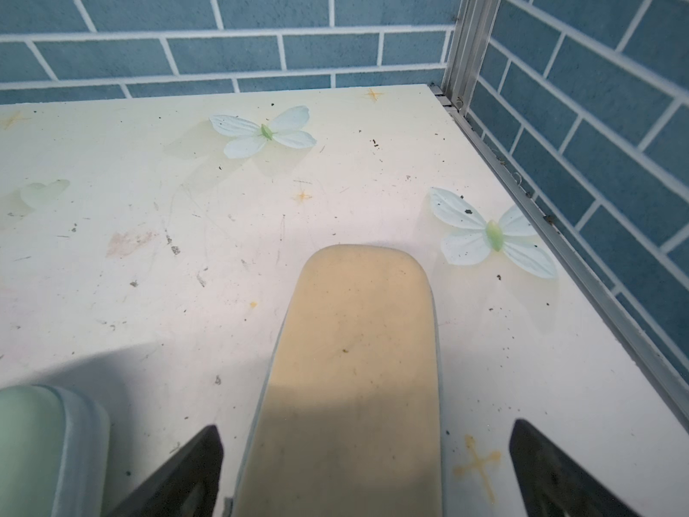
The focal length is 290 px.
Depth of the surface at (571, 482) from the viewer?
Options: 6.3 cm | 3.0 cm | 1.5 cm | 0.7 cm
6.3 cm

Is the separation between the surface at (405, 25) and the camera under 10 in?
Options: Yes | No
No

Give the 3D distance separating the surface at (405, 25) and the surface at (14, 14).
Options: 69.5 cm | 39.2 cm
39.2 cm

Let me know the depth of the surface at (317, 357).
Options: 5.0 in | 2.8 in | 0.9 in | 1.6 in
5.0 in

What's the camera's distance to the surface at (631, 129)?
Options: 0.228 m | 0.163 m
0.228 m

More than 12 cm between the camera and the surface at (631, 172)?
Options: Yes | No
Yes

